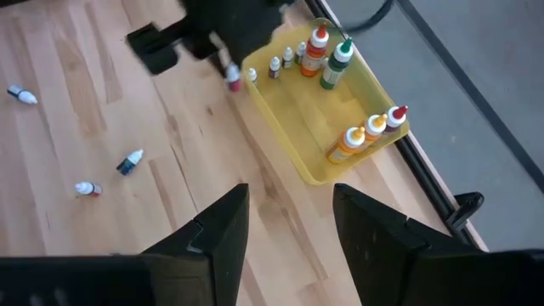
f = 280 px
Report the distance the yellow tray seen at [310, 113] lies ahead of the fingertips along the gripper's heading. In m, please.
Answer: Approximately 0.40 m.
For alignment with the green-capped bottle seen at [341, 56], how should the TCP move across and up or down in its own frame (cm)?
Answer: The gripper should go 10 cm right and 4 cm up.
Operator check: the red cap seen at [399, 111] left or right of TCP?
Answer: Pretty sure it's right.
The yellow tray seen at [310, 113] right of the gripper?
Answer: Yes.
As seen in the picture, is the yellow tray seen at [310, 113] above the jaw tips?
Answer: Yes.
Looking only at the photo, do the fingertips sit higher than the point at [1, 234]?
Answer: Yes.
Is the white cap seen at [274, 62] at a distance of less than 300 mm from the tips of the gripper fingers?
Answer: No.
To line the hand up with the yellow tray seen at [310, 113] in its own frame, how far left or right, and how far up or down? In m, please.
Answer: The in-plane displacement from the gripper axis to the yellow tray seen at [310, 113] amounts to 0.06 m right and 0.06 m down.
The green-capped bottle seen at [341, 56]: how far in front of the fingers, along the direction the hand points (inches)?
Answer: The green-capped bottle seen at [341, 56]: 14 in.
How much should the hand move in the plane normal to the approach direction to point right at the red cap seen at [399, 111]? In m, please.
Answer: The alignment correction needed for the red cap seen at [399, 111] in gripper coordinates is 0.18 m right and 0.03 m down.
